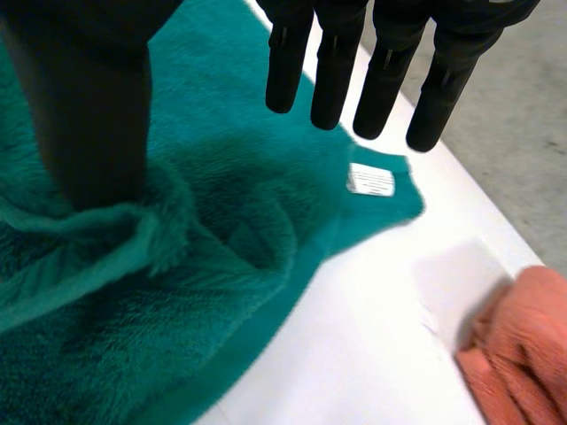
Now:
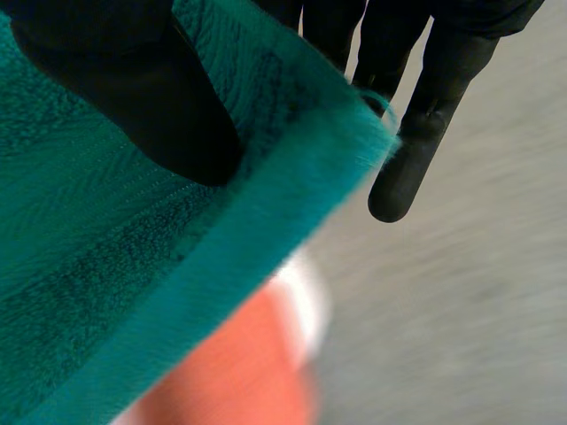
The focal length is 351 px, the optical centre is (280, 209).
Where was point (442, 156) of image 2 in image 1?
out of view
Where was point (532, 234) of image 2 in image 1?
out of view
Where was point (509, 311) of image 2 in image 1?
out of view
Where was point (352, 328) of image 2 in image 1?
out of view
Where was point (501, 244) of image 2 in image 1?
out of view
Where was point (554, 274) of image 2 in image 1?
out of view
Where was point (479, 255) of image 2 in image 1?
out of view
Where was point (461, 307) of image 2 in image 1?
out of view
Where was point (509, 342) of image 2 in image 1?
out of view
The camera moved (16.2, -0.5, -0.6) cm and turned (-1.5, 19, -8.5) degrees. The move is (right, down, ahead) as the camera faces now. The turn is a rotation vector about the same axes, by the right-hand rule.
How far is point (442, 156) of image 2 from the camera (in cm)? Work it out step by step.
Match in image 1: out of view, so can't triangulate
Depth ≈ 51.6 cm
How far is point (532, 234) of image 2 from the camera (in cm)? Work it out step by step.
Match in image 1: out of view, so can't triangulate
Depth ≈ 50.3 cm
